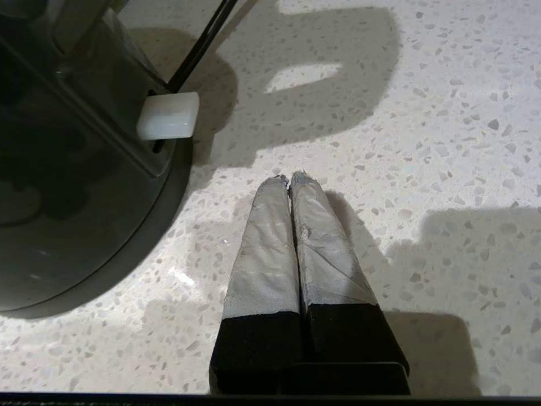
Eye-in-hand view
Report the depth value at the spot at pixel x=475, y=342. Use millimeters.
125 millimeters
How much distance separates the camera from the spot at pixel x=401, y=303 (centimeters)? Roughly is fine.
14 centimeters
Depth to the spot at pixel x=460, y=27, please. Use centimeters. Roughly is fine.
19 centimeters
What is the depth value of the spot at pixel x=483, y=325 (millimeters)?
126 millimeters
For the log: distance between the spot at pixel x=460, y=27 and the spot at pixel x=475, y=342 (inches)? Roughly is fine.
6 inches
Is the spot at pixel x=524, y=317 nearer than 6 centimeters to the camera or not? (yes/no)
no
